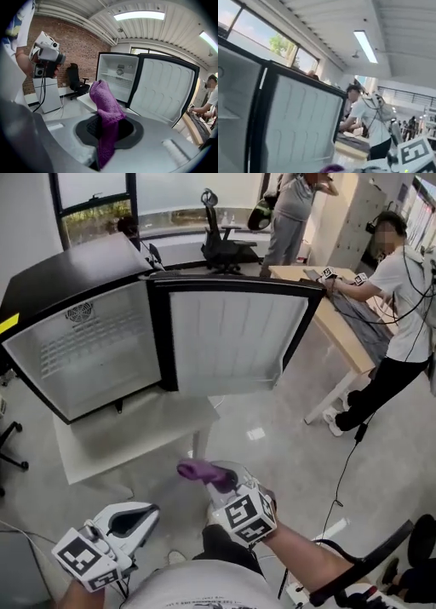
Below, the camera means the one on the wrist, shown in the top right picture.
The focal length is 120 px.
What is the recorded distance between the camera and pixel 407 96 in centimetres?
335.0

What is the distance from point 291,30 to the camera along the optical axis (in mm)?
2870

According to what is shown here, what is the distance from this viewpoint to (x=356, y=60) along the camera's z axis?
3945 millimetres

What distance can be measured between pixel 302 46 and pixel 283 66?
331.2 cm

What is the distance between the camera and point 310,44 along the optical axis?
3.405 meters

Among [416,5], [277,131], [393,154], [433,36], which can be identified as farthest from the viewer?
[433,36]

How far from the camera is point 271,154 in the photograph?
380 millimetres

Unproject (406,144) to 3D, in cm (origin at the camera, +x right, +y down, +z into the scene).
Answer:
(14.3, 10.6, 17.8)

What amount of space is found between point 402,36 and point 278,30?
105.23 inches

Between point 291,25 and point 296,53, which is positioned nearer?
point 291,25

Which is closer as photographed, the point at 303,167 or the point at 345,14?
the point at 303,167

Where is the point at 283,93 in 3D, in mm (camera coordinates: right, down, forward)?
(-146, 21, 420)

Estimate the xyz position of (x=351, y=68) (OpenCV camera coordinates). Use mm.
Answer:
(812, -622, 4242)

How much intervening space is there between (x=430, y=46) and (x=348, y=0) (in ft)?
5.844

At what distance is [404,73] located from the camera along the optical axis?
11.384 ft

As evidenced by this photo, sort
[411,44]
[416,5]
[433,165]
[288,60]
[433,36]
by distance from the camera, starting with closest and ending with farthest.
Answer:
1. [433,165]
2. [416,5]
3. [433,36]
4. [411,44]
5. [288,60]

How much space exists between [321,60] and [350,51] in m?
0.940

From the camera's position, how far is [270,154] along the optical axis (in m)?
0.378

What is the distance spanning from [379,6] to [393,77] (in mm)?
2488

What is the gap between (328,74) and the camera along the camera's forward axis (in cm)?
400.5

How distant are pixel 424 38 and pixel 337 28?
5.946 ft

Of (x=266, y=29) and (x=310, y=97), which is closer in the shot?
(x=310, y=97)

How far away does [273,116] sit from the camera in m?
0.399
